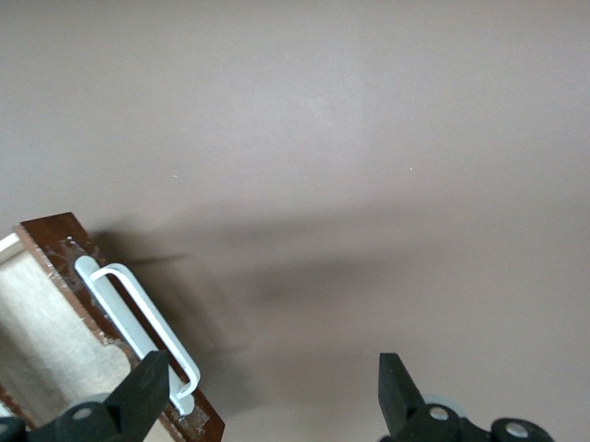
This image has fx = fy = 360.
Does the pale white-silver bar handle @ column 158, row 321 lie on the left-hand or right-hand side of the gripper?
Left, no doubt.

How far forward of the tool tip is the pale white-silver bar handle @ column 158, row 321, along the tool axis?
About 190mm.

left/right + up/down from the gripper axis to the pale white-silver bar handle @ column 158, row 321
You'd move 129mm left and 77mm down.

